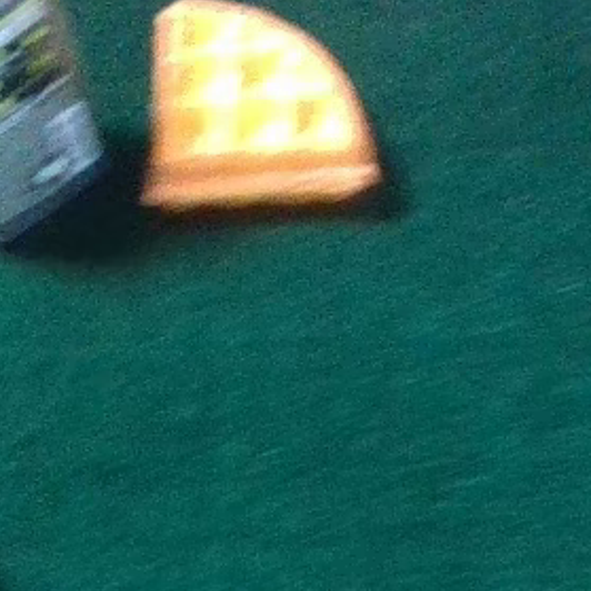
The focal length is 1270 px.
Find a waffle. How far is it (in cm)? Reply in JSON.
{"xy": [257, 117], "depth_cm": 48.6}
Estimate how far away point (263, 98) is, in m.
0.49
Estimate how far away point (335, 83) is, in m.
0.49
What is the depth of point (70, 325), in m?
0.49
